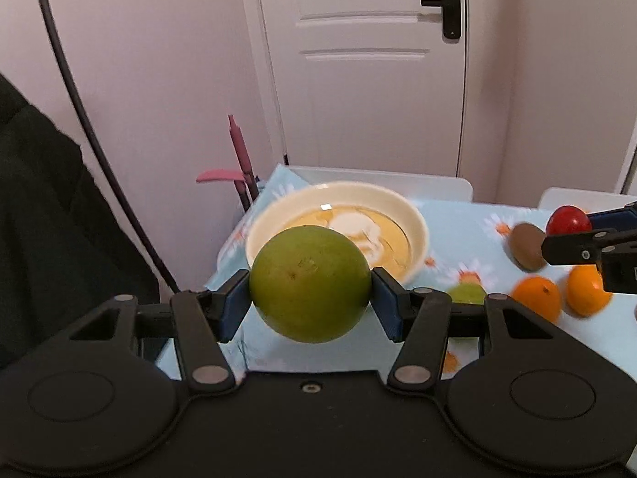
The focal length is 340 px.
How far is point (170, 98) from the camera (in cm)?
87.7
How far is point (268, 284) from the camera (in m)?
0.127
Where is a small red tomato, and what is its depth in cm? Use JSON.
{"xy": [568, 220], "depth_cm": 16.3}
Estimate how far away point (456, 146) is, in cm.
127.3
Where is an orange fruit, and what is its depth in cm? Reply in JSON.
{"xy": [535, 292], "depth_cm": 25.2}
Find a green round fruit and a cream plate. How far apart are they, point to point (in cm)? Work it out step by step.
Green round fruit: at (309, 278), depth ≈ 12.3 cm
Cream plate: at (339, 199), depth ≈ 44.7 cm
Gap in the image plane ≈ 4.6 cm
Depth gap = 44.7 − 12.3 = 32.4 cm
Straight-line distance = √(gap in the image plane² + depth gap²) = √(4.6² + 32.4²) = 32.7 cm
